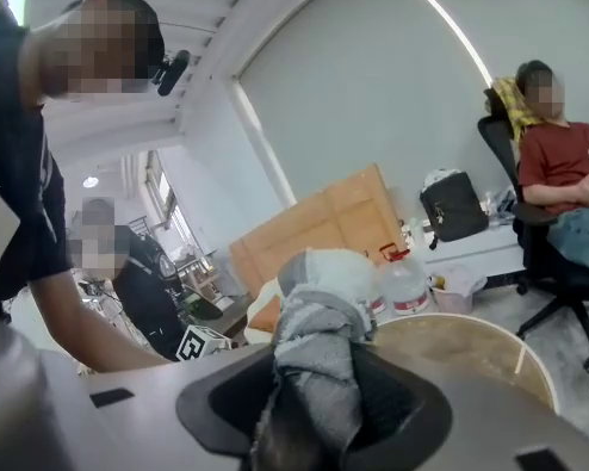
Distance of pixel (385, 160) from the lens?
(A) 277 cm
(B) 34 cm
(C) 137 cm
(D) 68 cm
(C)

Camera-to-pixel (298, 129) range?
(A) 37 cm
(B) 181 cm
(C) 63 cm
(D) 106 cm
(B)

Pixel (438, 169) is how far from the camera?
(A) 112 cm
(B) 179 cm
(A)

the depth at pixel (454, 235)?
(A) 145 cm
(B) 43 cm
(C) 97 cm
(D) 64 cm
(C)

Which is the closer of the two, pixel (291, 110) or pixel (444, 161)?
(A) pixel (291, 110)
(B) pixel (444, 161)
(B)

